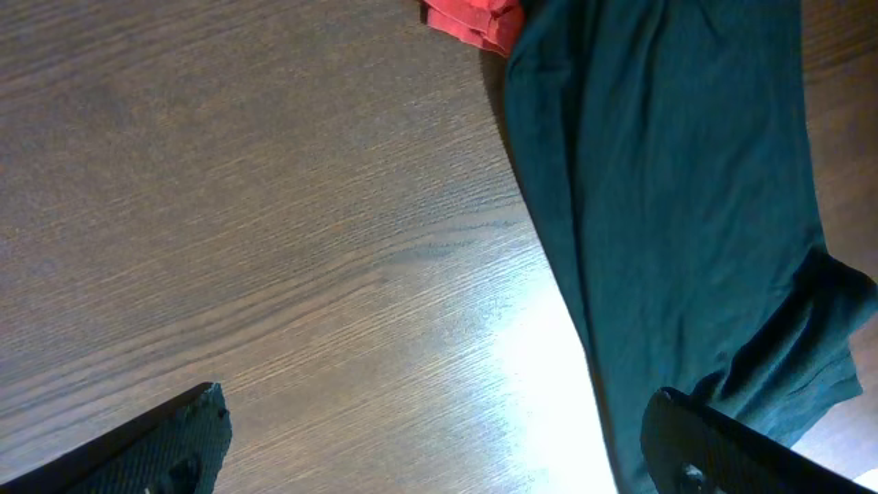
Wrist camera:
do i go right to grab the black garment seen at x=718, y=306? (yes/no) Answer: yes
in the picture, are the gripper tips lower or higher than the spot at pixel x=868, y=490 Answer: higher
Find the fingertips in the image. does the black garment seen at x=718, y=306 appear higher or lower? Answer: higher
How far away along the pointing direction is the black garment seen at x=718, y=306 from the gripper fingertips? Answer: 8.5 in
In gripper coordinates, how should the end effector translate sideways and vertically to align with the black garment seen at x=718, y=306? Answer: 8.4 in right / 4.4 in down
